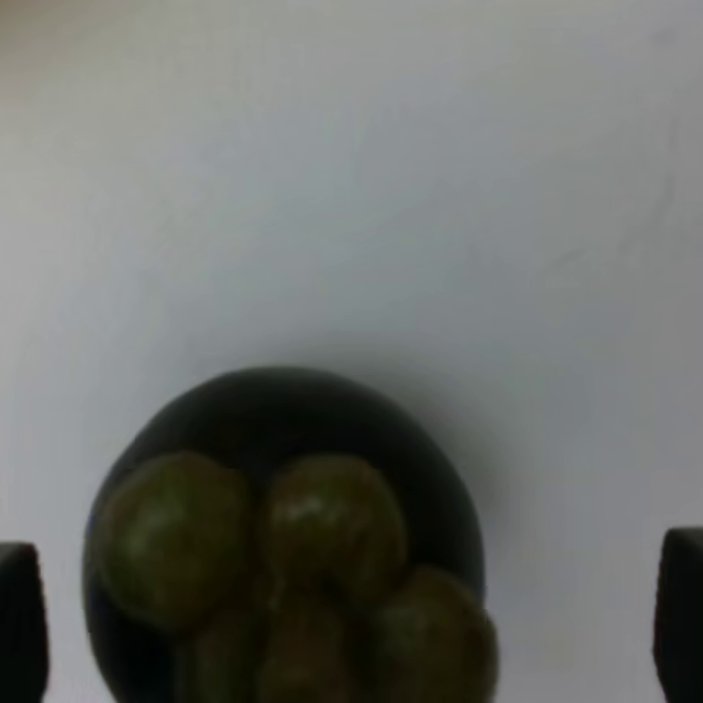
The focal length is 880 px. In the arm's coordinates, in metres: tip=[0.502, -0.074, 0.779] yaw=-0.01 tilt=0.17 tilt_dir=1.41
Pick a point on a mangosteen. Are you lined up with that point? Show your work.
Mangosteen: at (286, 544)
Spot straight below the gripper: (356, 584)
Offset right in the image ≈ -0.010 m
Offset up in the image ≈ 0.005 m
Image right, in the arm's axes = (cos(yaw), sin(yaw)) = (cos(-0.01), sin(-0.01)) = (1.000, -0.010)
Image up, in the arm's axes = (-sin(yaw), cos(yaw)) = (0.010, 1.000)
Move = offset right × image right + offset up × image up = -0.010 × (1.000, -0.010) + 0.005 × (0.010, 1.000) = (-0.010, 0.005) m
Target = tip + move = (0.502, -0.074) + (-0.010, 0.005) = (0.492, -0.069) m
Distance to move = √((-0.010)² + 0.005²) = 0.011 m
Lined up (within 0.02 m)? 0.011 < 0.02, so yes
